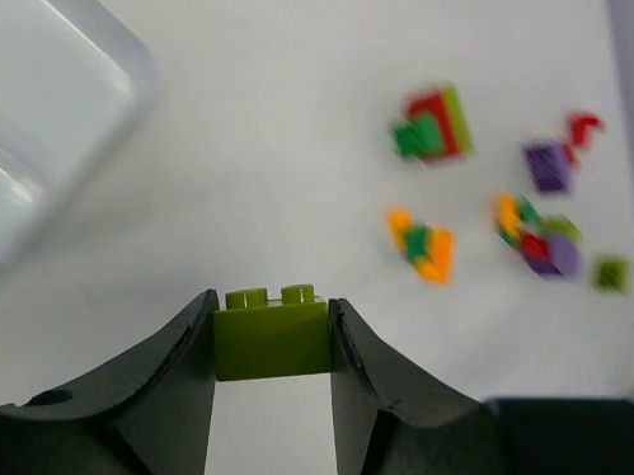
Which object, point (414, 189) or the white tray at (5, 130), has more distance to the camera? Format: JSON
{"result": "point (414, 189)"}
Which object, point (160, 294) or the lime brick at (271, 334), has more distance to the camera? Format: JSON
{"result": "point (160, 294)"}
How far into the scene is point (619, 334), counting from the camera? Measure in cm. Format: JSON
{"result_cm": 65.4}
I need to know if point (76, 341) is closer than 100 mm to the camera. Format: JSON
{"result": false}
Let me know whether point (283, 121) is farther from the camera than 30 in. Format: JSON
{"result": false}
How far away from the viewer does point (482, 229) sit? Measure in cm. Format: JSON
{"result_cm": 49.1}
